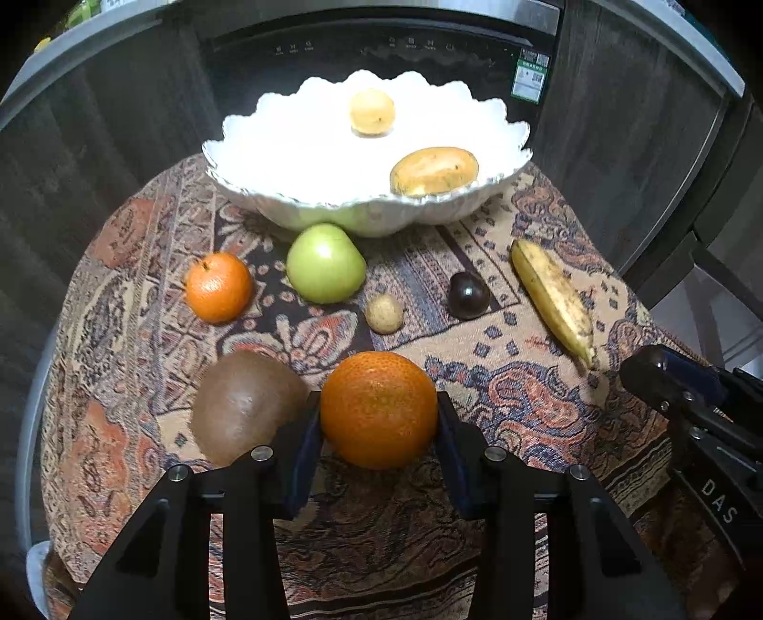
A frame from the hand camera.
Okay, so there's the white scalloped bowl at [267, 142]. Is the small tan fruit at [384, 313] closer to the camera than that, or farther? Format: JSON
=> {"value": "closer"}
which way does the patterned cloth at [524, 409] need to move to get to the green apple? left or right? Format: JSON
=> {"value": "left"}
Tell me if the pale yellow round fruit at [372, 112] is up or down from the green apple in this photo. Format: JSON
=> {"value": "up"}
The small tan fruit at [384, 313] narrower than 0.9 centimetres? Format: JSON
=> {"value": false}
